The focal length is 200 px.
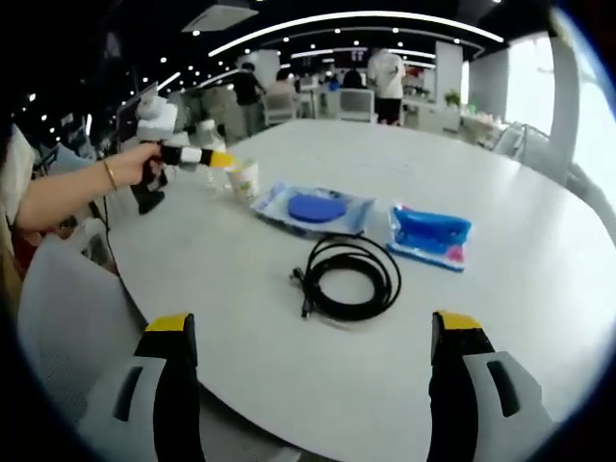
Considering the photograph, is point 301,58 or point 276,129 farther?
point 301,58

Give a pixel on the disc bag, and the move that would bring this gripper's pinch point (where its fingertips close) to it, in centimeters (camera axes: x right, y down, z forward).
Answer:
(314, 207), offset (-0.7, -9.0, 22.8)

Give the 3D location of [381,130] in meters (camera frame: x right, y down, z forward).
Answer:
(0.326, -0.455, 0.842)

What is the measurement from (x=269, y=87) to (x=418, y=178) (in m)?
3.036

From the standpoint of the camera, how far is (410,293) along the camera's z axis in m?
0.222

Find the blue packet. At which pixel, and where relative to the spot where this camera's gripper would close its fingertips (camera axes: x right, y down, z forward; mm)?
(429,233), offset (166, -46, 143)

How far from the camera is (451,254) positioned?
0.251 meters

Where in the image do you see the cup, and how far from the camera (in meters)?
(243, 178), 0.377 meters

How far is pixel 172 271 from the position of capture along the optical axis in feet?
0.890

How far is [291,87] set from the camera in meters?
2.510

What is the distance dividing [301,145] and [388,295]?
2.014ft

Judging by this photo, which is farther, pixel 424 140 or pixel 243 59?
pixel 243 59

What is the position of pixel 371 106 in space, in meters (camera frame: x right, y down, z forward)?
(0.687, -1.411, 2.009)

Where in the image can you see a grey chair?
(66, 318)

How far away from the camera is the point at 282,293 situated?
0.241 metres

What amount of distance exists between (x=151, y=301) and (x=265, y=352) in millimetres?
201

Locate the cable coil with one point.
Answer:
[348, 276]

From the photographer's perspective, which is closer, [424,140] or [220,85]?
[424,140]

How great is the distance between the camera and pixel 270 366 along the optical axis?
0.554 ft

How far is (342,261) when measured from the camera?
264 millimetres

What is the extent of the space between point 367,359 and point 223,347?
0.506 feet

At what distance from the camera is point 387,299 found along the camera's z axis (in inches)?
8.41
